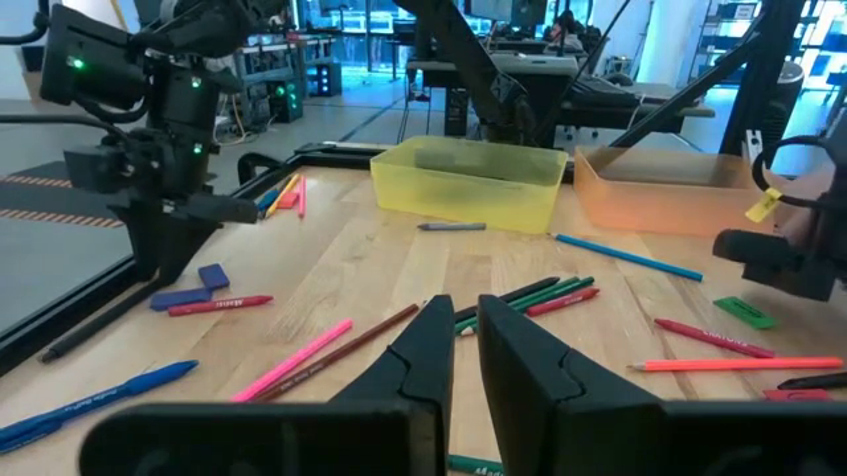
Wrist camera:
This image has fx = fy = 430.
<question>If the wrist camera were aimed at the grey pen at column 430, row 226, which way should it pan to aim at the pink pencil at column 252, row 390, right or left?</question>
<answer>Left.</answer>
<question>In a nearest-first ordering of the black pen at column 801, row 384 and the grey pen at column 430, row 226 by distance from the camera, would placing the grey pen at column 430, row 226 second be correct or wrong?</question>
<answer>Correct.</answer>
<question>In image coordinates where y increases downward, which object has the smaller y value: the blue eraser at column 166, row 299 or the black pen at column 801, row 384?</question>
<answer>The blue eraser.</answer>
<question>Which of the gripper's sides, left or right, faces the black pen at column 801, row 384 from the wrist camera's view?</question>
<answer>Right.</answer>
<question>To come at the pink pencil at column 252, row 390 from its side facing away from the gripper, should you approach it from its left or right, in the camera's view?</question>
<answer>Left.</answer>
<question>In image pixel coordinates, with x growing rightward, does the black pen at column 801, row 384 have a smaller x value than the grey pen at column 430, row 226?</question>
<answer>No.</answer>
